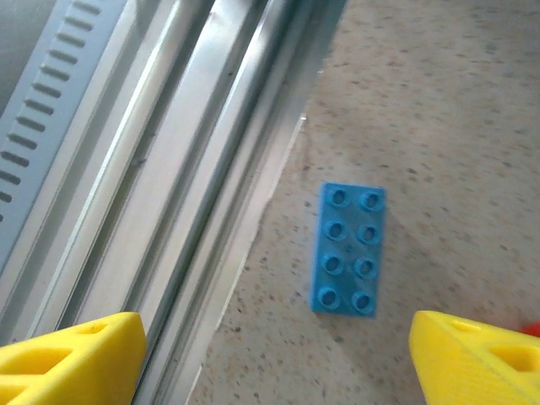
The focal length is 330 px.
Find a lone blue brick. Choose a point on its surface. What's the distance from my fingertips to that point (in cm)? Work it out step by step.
Where the fingertips would meet: pixel (276, 328), depth ≈ 9.3 cm
Lone blue brick: pixel (347, 249), depth ≈ 16.1 cm
Ahead = object depth − fingertip depth = 16.1 − 9.3 = 6.8 cm
Right of the fingertips ≈ 3.6 cm
Down from the fingertips ≈ -1.4 cm
Straight-line distance = √(ahead² + right² + down²) = √(6.8² + 3.6² + (-1.4)²) = 7.8 cm
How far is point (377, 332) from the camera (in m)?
0.175
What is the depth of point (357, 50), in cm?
19.1
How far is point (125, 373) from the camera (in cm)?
8.3
